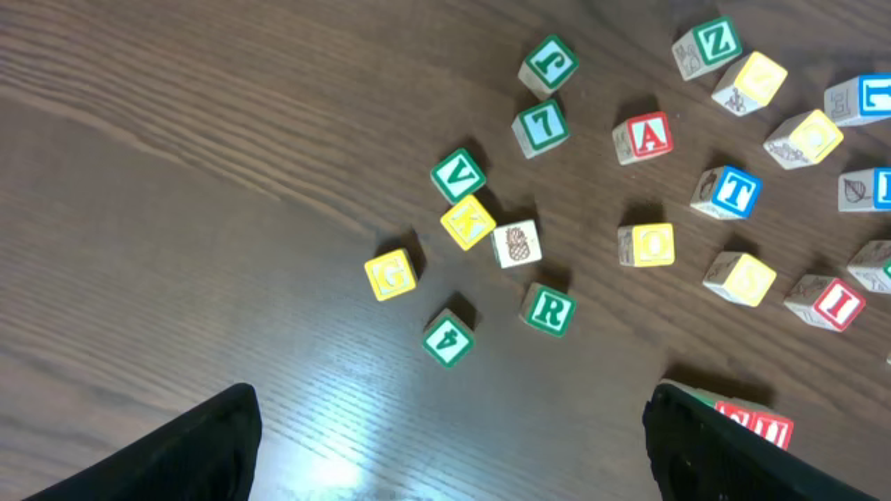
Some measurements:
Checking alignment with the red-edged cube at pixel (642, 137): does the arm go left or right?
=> Right
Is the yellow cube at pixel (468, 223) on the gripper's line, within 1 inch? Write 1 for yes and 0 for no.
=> 0
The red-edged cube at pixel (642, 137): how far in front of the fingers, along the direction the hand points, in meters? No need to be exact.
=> 0.26 meters
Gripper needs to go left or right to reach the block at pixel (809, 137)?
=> Right
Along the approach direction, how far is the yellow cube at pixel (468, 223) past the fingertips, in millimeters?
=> 232 millimeters
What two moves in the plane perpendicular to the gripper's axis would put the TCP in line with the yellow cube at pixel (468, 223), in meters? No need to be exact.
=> 0.01 meters right and 0.05 meters down
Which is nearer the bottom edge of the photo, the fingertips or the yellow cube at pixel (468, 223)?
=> The fingertips
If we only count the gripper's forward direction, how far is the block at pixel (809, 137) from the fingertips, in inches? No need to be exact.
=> 10 inches
